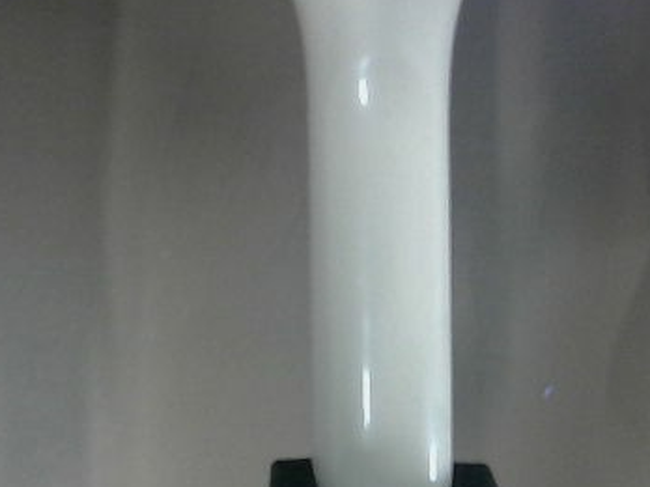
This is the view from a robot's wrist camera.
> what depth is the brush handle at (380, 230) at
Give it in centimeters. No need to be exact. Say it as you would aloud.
fourteen centimetres
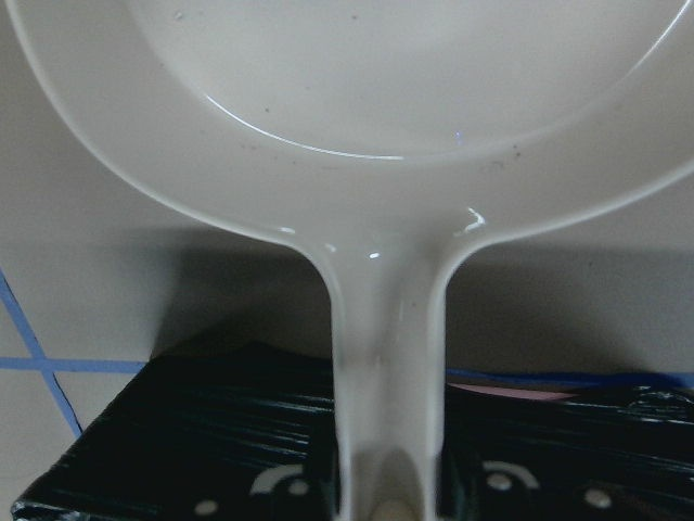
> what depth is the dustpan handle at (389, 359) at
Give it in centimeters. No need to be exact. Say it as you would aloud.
seventeen centimetres
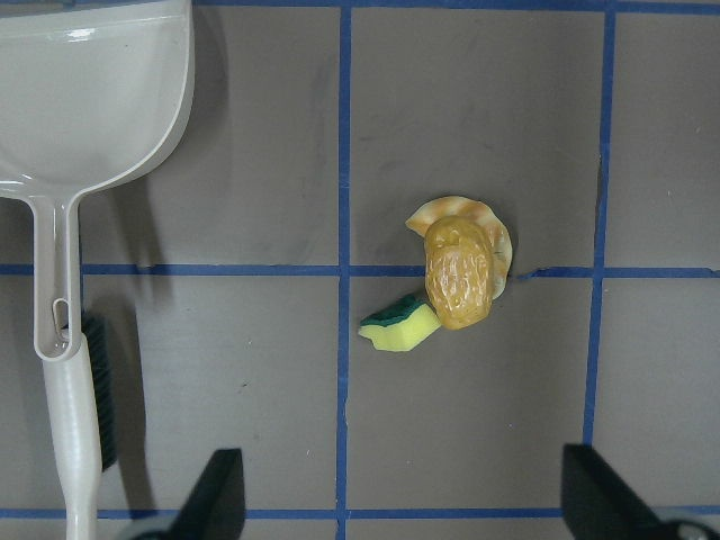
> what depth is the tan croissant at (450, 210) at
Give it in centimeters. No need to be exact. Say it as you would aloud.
forty-six centimetres
